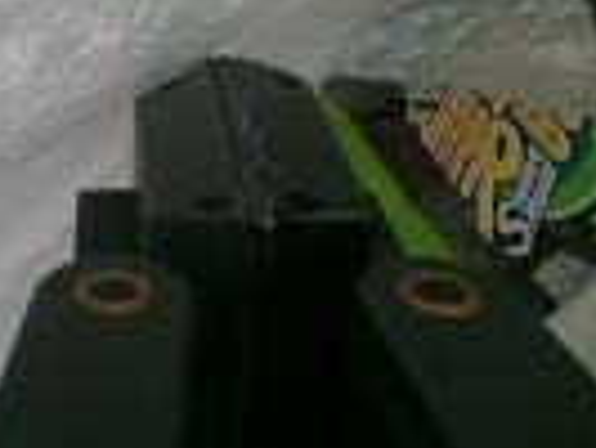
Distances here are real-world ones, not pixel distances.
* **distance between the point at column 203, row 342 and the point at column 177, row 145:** 2 cm
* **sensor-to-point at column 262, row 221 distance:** 8 cm
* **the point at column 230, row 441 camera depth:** 9 cm
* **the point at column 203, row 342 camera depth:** 8 cm
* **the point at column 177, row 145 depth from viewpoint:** 9 cm
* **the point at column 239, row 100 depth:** 10 cm
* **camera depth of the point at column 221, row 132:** 10 cm
